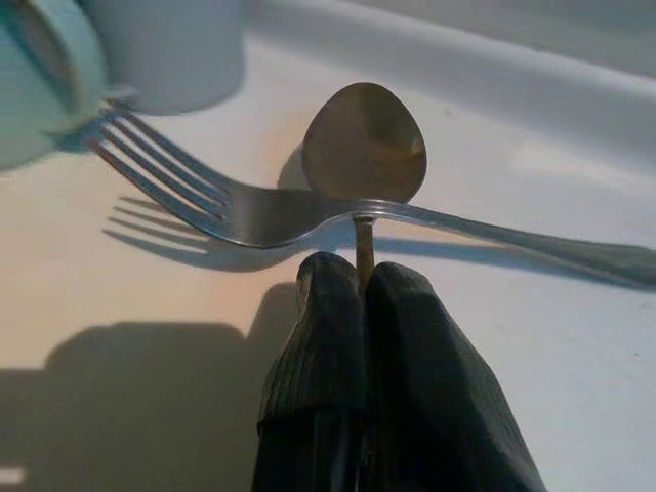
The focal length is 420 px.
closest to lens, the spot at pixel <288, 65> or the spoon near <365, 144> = spoon near <365, 144>
